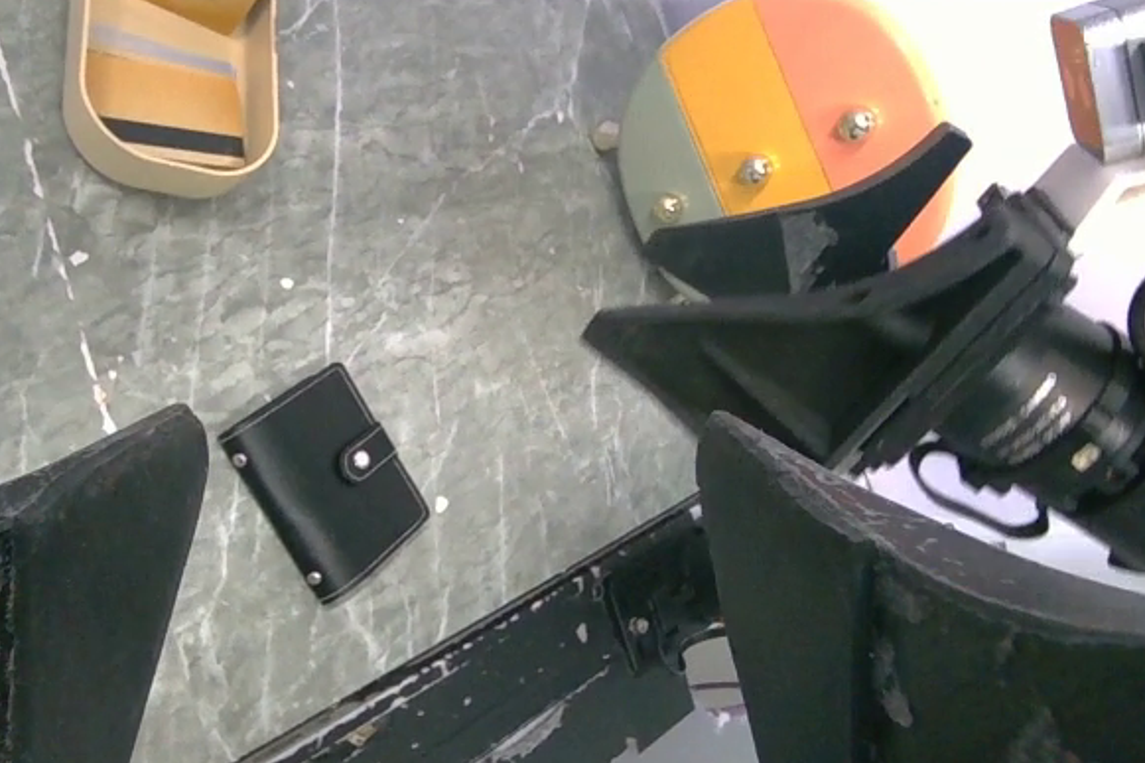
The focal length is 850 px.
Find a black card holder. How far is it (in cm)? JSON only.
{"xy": [314, 454], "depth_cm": 45.2}
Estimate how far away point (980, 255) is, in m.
0.205
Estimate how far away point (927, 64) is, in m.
0.512
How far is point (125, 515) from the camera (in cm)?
11.6
